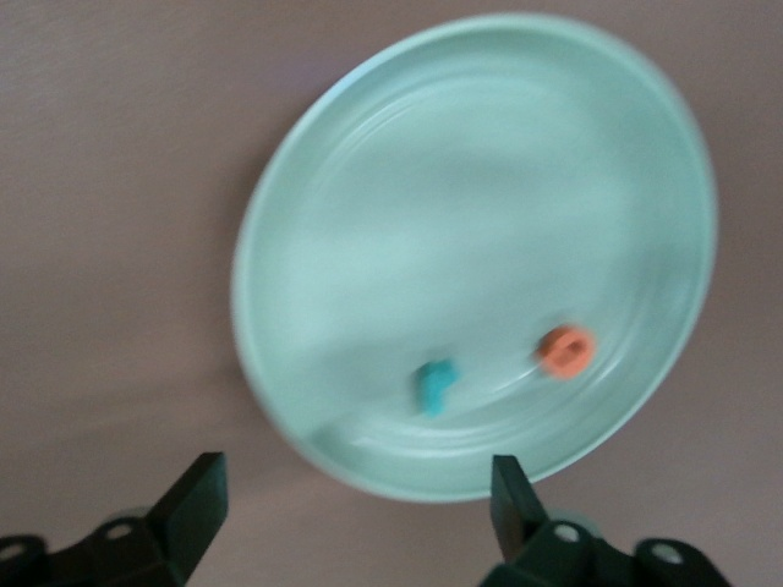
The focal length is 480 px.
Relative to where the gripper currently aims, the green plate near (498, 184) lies 5.4 cm right and 10.1 cm up.
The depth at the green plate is 19.5 cm.
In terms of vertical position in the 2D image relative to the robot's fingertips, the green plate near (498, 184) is further up.
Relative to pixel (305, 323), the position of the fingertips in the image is lower.
